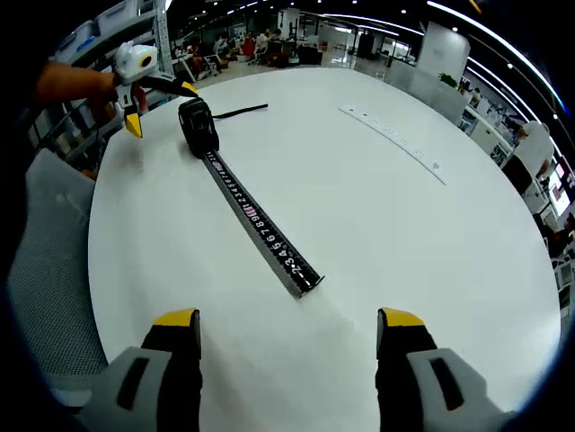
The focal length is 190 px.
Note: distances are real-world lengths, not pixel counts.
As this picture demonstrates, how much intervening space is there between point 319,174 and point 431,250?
0.184 m

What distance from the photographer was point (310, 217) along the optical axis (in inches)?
8.36

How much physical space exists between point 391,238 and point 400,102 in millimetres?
631

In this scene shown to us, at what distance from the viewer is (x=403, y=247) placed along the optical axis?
0.634 feet

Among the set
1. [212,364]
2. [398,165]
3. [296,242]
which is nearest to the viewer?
[212,364]

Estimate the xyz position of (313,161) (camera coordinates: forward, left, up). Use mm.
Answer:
(266, -36, 88)

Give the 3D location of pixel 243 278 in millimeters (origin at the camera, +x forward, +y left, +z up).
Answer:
(172, 43, -54)

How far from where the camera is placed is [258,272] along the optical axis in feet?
0.579

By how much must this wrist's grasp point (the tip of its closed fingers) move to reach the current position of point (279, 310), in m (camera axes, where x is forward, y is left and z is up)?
(0.032, 0.011, -0.017)

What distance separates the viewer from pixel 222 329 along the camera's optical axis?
144 millimetres

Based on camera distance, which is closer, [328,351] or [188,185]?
[328,351]

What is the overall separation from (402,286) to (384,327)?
119mm

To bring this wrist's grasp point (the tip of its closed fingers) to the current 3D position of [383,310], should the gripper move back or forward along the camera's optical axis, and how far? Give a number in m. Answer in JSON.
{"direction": "back", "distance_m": 0.037}

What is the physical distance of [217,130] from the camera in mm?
316

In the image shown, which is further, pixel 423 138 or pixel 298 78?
pixel 298 78

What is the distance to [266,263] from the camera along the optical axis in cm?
18.2

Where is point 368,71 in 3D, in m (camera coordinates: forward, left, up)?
(3.471, -2.108, 3.930)

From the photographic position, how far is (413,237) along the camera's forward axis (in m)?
0.201

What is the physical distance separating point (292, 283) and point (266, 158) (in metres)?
0.182

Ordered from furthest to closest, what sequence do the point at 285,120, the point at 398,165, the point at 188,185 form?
the point at 285,120, the point at 398,165, the point at 188,185

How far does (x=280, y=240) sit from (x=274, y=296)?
5.4 cm

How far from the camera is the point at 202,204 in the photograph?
0.218m

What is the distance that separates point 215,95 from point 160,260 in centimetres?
50.1

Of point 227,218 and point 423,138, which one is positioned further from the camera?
point 423,138

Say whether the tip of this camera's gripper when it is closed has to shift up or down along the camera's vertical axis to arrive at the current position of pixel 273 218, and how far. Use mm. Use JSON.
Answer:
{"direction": "up", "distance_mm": 66}

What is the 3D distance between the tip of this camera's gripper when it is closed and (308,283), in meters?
0.039

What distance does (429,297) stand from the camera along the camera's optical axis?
0.159 m
